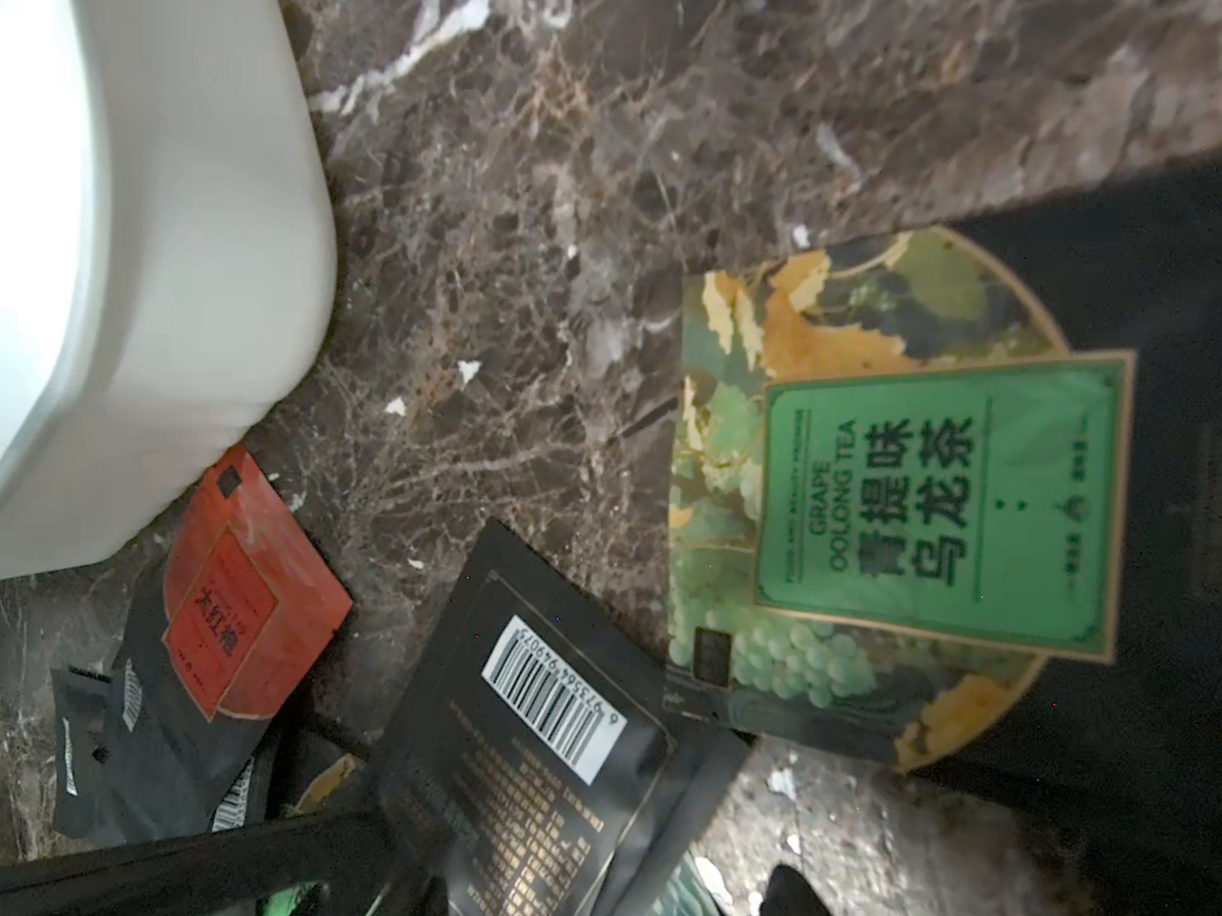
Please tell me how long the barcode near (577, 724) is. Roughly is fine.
0.04 m

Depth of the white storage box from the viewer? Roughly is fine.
0.13 m

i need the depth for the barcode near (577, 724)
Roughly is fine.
0.15 m

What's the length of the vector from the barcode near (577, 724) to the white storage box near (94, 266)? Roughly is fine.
0.13 m

